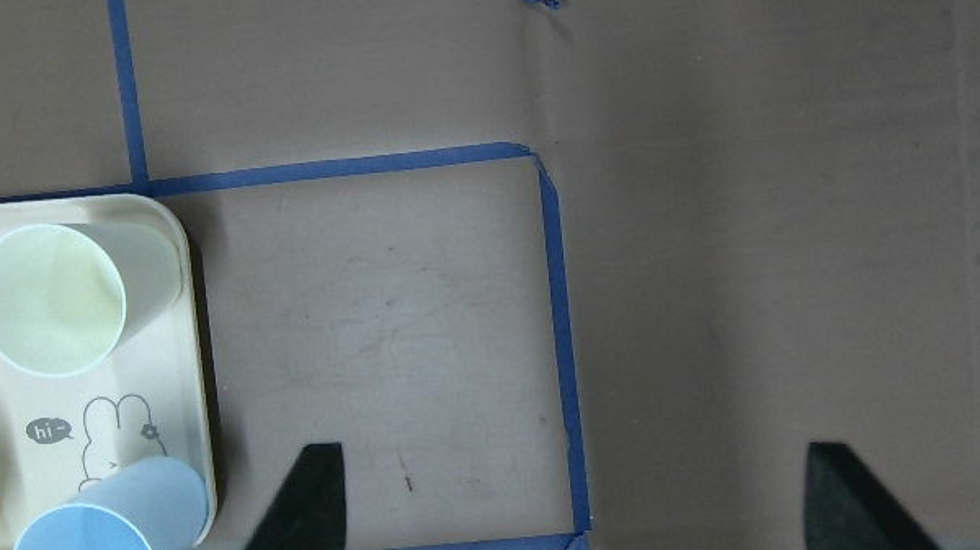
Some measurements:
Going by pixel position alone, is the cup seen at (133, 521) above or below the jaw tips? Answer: below
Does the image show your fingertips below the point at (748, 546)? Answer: no
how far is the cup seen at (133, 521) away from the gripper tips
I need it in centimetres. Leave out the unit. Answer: 32.6
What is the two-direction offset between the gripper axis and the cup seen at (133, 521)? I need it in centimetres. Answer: left by 21.2 / down by 13.7
